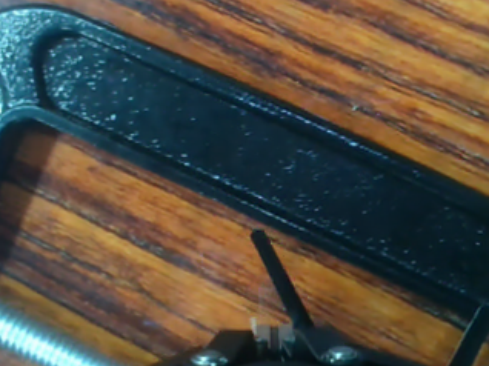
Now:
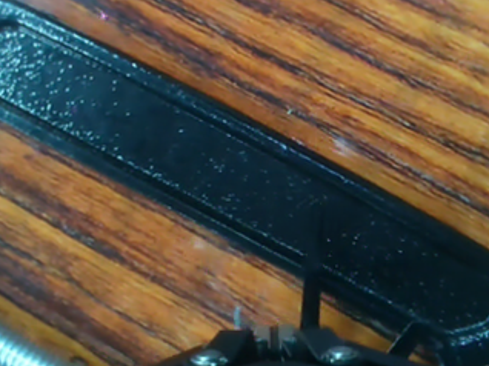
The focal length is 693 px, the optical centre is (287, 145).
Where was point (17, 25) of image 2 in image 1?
[77, 35]
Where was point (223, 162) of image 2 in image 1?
[292, 162]
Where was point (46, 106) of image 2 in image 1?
[111, 117]
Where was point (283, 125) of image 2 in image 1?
[349, 121]
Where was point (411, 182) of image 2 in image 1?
[483, 172]
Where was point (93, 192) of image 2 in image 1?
[159, 201]
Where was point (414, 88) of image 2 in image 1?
[481, 76]
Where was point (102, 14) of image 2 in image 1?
[159, 20]
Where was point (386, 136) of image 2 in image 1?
[455, 126]
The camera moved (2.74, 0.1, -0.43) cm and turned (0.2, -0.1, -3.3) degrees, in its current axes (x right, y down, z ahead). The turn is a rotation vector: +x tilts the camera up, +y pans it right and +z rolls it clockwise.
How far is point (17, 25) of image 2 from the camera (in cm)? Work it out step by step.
Same point in image 1: (77, 35)
Lens distortion: small
Corrected for the turn = (77, 35) rotated by (-0.2, 0.1, 3.3) degrees = (85, 26)
Shift in x = 85 − 17 = 68 px
Pixels from centre = 85 − 287 = -202 px
Depth = (focal length × move right − pixels from centre × move ahead) / shift = (693 × 2.74 − (-202) × (-0.43)) / 68 = (1898.82 − 86.86) / 68 = 1811.96 / 68 = 26.6 cm
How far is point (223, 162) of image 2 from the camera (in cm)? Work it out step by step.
Same point in image 1: (292, 162)
Lens distortion: small
Corrected for the turn = (292, 162) rotated by (-0.2, 0.1, 3.3) degrees = (292, 165)
Shift in x = 292 − 223 = 69 px
Pixels from centre = 292 − 287 = 5 px
Depth = (focal length × move right − pixels from centre × move ahead) / shift = (693 × 2.74 − 5 × (-0.43)) / 69 = (1898.82 − (-2.15)) / 69 = 1900.97 / 69 = 27.6 cm
